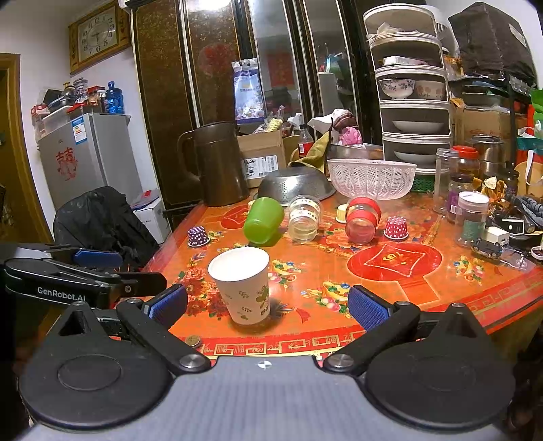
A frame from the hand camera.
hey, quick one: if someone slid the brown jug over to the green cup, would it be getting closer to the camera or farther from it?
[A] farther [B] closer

B

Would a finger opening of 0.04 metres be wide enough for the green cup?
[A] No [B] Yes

A

